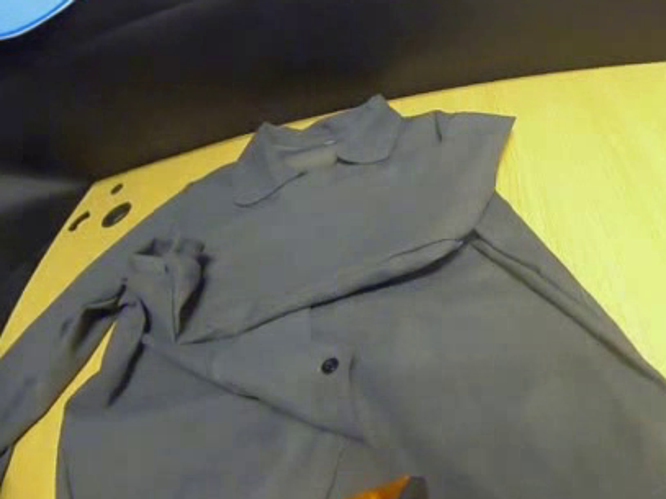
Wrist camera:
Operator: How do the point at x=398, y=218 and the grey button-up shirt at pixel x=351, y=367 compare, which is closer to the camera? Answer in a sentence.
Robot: Out of the point at x=398, y=218 and the grey button-up shirt at pixel x=351, y=367, closest to the camera is the grey button-up shirt at pixel x=351, y=367.
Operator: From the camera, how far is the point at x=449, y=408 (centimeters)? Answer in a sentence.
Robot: Along the camera's viewing axis, the point at x=449, y=408 is 32.1 cm out.
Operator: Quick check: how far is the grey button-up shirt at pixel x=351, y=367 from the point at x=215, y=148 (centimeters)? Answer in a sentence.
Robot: The segment joining the grey button-up shirt at pixel x=351, y=367 and the point at x=215, y=148 has a length of 55.3 cm.
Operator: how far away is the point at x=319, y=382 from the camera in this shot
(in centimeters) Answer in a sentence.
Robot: Looking through the camera, the point at x=319, y=382 is about 35.6 cm away.
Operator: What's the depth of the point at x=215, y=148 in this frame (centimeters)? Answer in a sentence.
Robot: The camera sees the point at x=215, y=148 at a depth of 80.3 cm.
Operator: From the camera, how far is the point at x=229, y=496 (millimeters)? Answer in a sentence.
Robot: The camera is separated from the point at x=229, y=496 by 330 mm.
